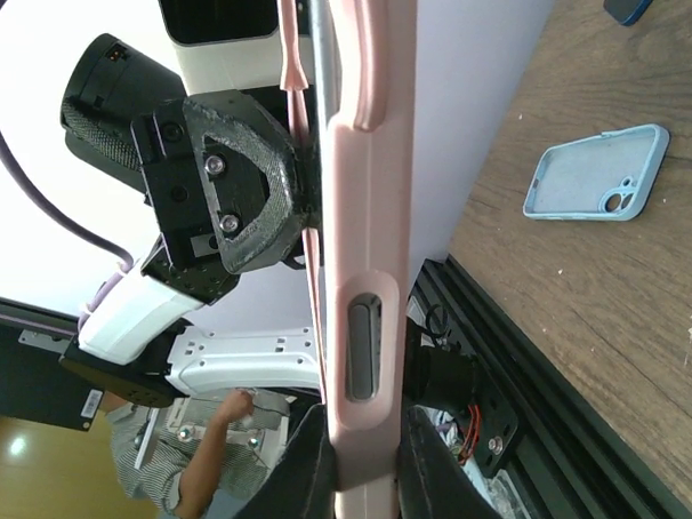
**lateral delta fingertips to the light blue case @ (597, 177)
In m, please. Digits only. Positive means right.**
0.201

**how far do I still have to push forward to be even with the light blue case
In m, please. Digits only.**
0.316

